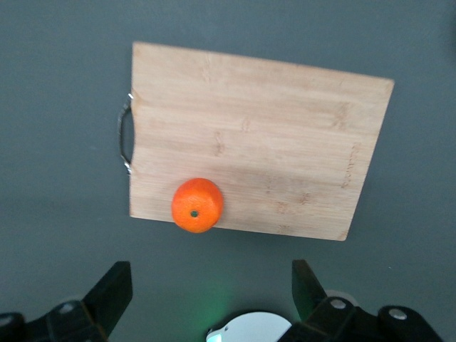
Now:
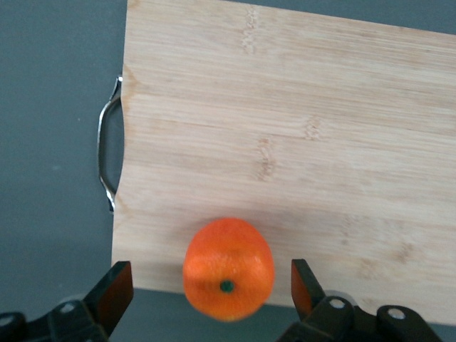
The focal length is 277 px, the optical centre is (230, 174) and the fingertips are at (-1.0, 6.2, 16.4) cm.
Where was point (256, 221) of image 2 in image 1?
[215, 180]
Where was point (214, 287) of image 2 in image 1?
[187, 214]
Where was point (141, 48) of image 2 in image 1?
[142, 79]
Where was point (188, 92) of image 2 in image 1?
[171, 105]
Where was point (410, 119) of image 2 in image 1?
[304, 120]
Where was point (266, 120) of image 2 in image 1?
[218, 121]
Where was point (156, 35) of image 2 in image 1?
[150, 71]
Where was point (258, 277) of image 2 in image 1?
[210, 209]
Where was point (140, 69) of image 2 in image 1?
[142, 91]
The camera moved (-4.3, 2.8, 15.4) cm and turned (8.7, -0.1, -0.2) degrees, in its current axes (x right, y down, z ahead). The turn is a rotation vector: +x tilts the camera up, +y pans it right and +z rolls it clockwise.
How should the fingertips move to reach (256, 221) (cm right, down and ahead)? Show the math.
In image 1: (215, 180)
Lens distortion: small
With the camera's turn undone = (215, 180) rotated by (-8.7, 0.1, 0.2) degrees = (215, 222)
Disparity in x = 215 − 256 = -41 px
Pixels from centre = 215 − 230 = -15 px
Depth = (focal length × move right − pixels from centre × move ahead) / disparity = (277 × (-4.3) − (-15) × 15.4) / (-41) = (-1191.1 − (-231)) / (-41) = -960.1 / (-41) = 23.4 cm
Right of the camera ≈ 2.3 cm
Down from the camera ≈ 4.1 cm
Offset = (right, down, depth) − fingertips = (2.3, 4.1, 23.4) − (-1.0, 6.2, 16.4) = (3.3, -2.1, 7.0) cm
If I closed now, would that point be between the fingertips? no
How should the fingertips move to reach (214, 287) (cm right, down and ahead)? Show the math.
In image 1: (187, 214)
Lens distortion: small
With the camera's turn undone = (187, 214) rotated by (-8.7, 0.1, 0.2) degrees = (186, 258)
Disparity in y = 258 − 287 = -29 px
Pixels from centre = 258 − 174 = 84 px
Depth = (focal length × move down − pixels from centre × move ahead) / disparity = (277 × 2.8 − 84 × 15.4) / (-29) = (775.6 − 1293.6) / (-29) = -518 / (-29) = 17.9 cm
Right of the camera = (x − centre x) × depth / focal length = (214 − 230) × 17.9 / 277 = -1.0 cm
Down from the camera = (y − centre y) × depth / focal length = (287 − 174) × 17.9 / 277 = 7.3 cm
Offset = (right, down, depth) − fingertips = (-1.0, 7.3, 17.9) − (-1.0, 6.2, 16.4) = (0.0, 1.1, 1.5) cm
If I closed now, would that point be between the fingertips? maybe
